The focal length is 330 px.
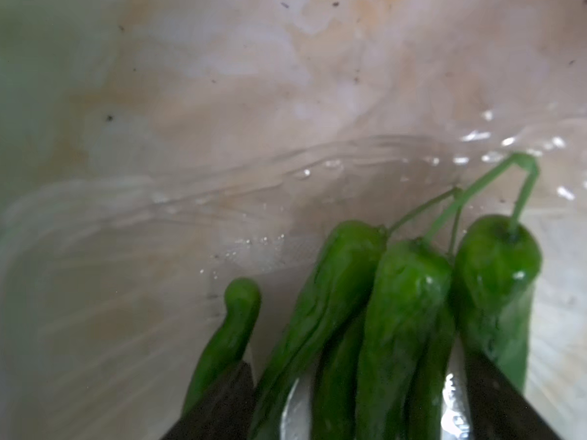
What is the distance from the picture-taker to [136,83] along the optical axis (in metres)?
0.124

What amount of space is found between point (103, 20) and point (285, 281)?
0.106 meters

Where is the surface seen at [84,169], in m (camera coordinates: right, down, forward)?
(-0.070, -0.017, 0.128)

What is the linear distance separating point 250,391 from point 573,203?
123 millimetres

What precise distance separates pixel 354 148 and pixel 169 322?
85 millimetres

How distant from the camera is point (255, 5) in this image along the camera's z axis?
0.116m

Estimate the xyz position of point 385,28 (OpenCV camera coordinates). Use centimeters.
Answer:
(3.3, -6.4, 11.0)

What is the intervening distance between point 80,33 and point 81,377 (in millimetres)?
111

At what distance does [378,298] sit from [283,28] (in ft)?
0.301

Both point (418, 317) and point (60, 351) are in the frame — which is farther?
point (60, 351)

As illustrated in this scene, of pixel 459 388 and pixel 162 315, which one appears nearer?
pixel 459 388

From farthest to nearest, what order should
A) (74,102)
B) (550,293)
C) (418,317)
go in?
(74,102) > (550,293) > (418,317)

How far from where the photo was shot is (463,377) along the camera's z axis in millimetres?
93

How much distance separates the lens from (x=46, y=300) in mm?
133

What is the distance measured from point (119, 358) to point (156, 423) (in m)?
0.024

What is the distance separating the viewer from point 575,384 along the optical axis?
0.106 metres

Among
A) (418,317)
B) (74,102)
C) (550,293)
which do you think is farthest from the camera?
(74,102)

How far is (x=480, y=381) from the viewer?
0.079 m

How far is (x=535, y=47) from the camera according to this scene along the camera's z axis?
102 millimetres

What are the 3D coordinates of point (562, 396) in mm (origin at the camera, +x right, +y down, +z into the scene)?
(96, 59, 107)

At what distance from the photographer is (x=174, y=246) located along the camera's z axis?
125mm

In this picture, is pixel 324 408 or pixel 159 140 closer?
pixel 324 408

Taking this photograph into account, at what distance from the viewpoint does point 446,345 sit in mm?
88
